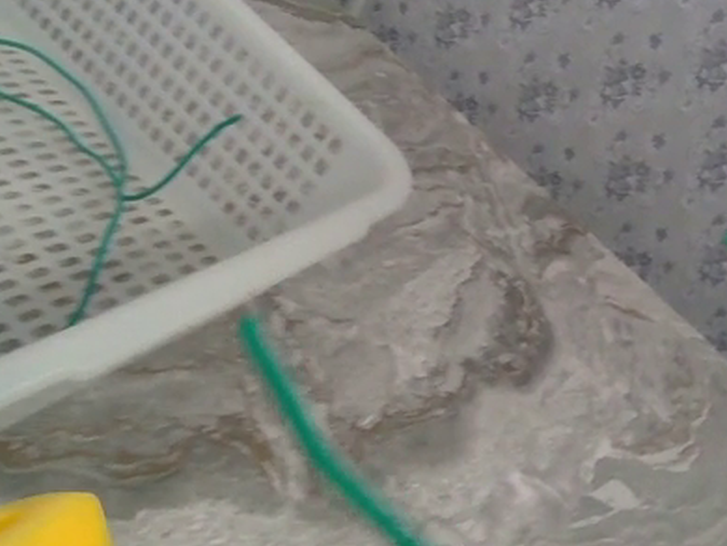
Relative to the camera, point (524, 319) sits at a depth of 0.496 metres.
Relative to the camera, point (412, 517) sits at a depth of 0.353 metres.
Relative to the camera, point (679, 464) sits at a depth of 0.462 metres.
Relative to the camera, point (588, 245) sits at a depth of 0.604 metres.
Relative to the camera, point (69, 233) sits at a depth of 0.375 metres.
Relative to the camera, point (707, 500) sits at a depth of 0.449 metres.
